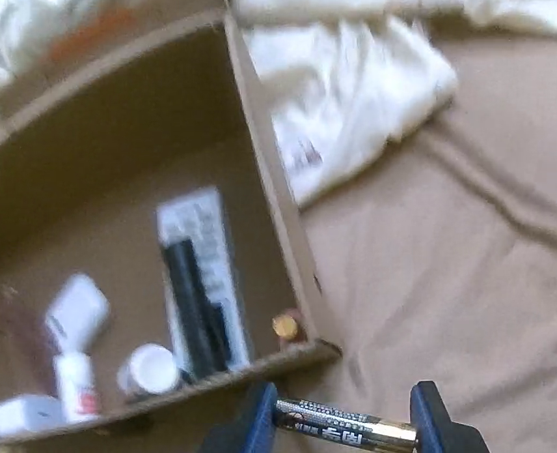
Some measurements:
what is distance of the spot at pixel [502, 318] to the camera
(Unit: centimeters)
I'd say 18.8 centimeters.

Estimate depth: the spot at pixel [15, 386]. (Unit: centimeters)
Estimated at 27.7 centimeters.

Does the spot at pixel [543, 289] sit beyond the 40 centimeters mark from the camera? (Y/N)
N.

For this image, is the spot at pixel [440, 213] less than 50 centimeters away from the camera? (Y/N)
Y.

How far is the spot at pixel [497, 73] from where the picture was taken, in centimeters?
Around 28.0 centimeters.

